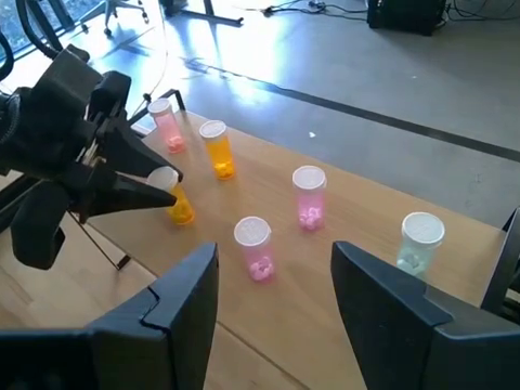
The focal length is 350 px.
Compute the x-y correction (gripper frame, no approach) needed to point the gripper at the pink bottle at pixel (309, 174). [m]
Right by 0.039 metres; down by 0.029 metres.
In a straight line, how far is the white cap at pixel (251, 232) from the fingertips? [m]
0.150 metres.
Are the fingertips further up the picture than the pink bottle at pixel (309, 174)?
No.
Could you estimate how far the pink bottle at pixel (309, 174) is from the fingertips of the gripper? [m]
0.185 metres.
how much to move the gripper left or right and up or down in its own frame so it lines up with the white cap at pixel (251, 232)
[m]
Left by 0.008 metres; down by 0.060 metres.
